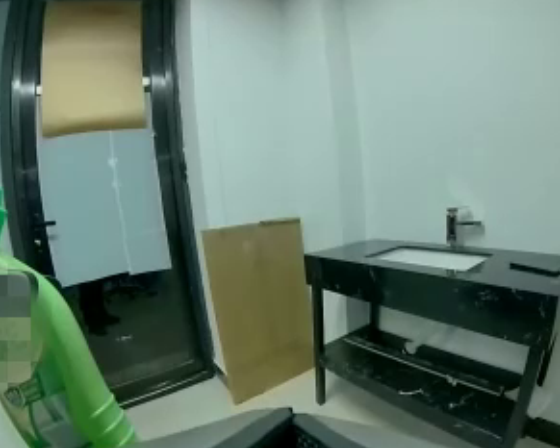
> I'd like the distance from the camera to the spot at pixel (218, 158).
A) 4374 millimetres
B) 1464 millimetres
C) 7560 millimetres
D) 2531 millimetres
B
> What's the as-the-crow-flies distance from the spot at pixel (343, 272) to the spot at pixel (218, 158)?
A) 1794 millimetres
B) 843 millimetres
B
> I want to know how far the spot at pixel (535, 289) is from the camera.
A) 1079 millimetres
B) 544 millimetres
B
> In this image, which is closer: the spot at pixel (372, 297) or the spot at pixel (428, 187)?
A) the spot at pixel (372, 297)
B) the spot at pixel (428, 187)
A
